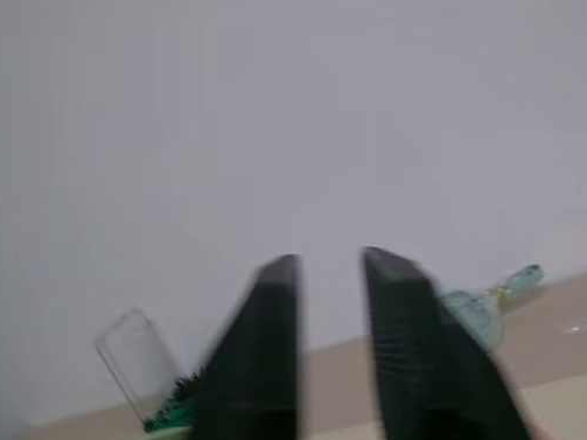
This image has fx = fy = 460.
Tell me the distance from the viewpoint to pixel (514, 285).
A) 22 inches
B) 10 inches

A

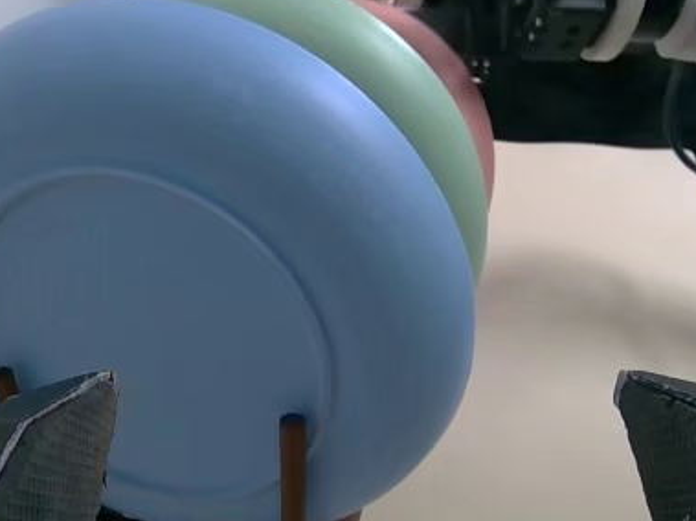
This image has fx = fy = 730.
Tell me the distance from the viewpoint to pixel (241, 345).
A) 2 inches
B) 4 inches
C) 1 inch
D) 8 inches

D

